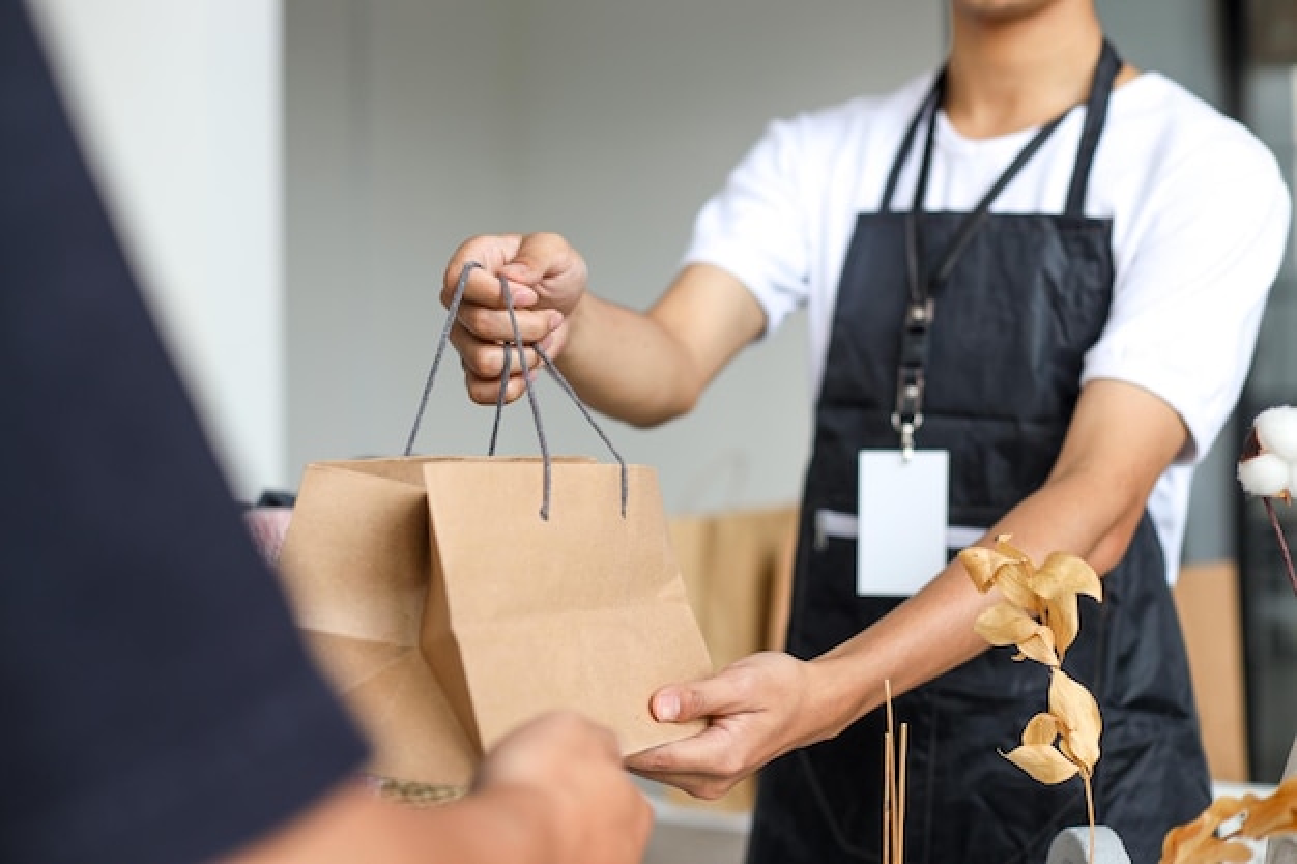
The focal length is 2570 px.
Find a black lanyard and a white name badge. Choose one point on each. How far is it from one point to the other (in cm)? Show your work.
Black lanyard: pixel (966, 231), depth ≈ 215.5 cm
White name badge: pixel (902, 521), depth ≈ 210.2 cm
Difference in the image plane ≈ 24.8 cm
Depth difference = 215.5 − 210.2 = 5.3 cm
Total distance = √(difference in the image plane² + depth difference²) = √(24.8² + 5.3²) = 25.4 cm
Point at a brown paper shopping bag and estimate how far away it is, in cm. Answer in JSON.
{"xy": [487, 595], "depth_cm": 146.9}
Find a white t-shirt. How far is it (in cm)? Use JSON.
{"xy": [1138, 185], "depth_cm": 207.7}
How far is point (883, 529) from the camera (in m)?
2.105
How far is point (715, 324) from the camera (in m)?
2.240
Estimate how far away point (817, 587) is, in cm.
219.4
